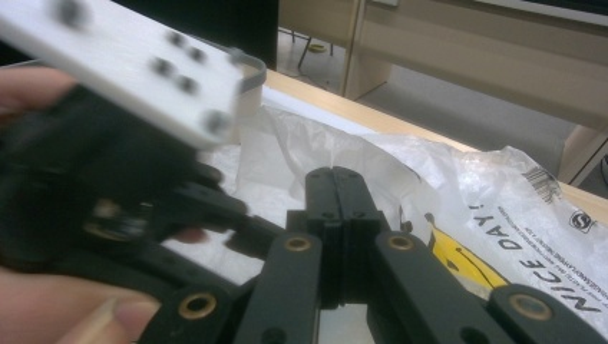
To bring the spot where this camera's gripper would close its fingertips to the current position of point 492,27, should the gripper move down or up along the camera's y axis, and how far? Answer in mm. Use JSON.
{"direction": "up", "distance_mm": 617}

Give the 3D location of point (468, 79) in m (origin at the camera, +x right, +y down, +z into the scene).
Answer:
(0.781, -0.444, 1.462)

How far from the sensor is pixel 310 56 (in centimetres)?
254.8

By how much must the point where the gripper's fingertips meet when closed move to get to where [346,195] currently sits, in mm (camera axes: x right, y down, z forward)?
(7, 0, 3)

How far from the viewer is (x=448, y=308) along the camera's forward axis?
0.212 ft

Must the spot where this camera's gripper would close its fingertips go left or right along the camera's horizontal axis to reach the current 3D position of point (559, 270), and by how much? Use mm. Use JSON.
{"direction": "right", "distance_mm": 208}

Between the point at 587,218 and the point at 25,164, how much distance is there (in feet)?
1.243

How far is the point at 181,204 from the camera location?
0.478ft

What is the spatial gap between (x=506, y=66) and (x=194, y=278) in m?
1.616

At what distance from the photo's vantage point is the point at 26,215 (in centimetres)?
7.4

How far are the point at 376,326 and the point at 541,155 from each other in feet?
7.009

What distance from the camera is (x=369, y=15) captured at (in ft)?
5.163

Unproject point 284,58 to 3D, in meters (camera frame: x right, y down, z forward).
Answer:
(-0.146, -0.925, 2.493)

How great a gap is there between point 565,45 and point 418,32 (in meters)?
0.574

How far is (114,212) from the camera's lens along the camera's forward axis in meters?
0.090

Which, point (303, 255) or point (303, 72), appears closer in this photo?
point (303, 255)

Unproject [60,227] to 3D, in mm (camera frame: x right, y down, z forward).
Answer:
(-62, 14, 79)

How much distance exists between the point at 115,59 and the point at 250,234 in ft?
0.365

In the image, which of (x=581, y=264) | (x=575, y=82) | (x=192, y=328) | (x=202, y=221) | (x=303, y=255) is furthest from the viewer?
(x=575, y=82)

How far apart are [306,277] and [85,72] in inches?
2.63

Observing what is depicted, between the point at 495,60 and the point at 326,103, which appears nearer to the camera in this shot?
the point at 326,103

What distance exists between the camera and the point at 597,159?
4.370 feet

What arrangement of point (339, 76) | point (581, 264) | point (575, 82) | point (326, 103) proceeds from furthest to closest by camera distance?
1. point (339, 76)
2. point (575, 82)
3. point (326, 103)
4. point (581, 264)

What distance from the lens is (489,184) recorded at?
31.6 centimetres

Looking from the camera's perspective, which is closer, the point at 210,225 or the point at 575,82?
the point at 210,225

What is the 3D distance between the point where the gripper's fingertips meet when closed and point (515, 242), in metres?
0.259

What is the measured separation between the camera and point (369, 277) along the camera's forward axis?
101 mm
